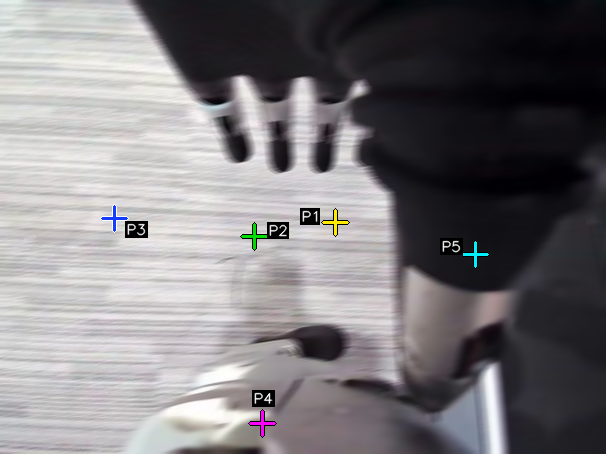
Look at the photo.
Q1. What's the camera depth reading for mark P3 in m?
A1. around 0.590m

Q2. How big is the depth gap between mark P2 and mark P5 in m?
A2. around 0.542m

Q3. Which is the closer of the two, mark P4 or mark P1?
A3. mark P4

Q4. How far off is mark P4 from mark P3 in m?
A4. around 0.630m

